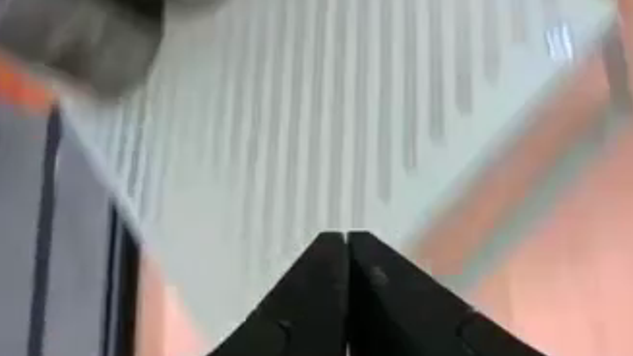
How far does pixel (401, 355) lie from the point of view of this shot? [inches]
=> Depth: 2.8 inches.
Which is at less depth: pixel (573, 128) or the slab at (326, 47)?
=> Should be the slab at (326, 47).
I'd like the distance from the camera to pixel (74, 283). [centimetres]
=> The depth is 177.5 centimetres.
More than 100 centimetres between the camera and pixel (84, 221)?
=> yes
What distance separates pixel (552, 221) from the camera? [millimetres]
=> Approximately 351 millimetres.
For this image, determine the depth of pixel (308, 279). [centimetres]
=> Maybe 8.4 centimetres.
